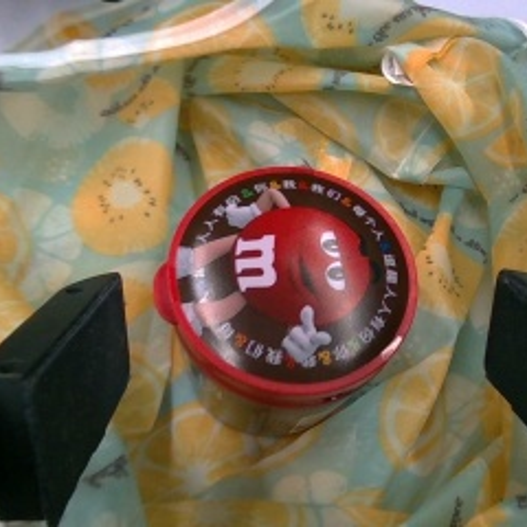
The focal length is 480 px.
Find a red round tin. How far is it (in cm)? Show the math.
Pixel: (286, 279)
Endpoints: (186, 344), (400, 237)
Span in the image = √((400 - 186)² + (344 - 237)²) = 239 px
Physical span ≈ 6.3 cm
Distance from the camera = focal length · physical span / span in the image = 480 · 6.3 / 239 = 12.7 cm
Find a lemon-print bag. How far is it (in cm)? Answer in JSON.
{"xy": [47, 148], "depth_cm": 19.2}
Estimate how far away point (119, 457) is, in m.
0.14
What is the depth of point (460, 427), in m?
0.17
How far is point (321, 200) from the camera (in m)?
0.13
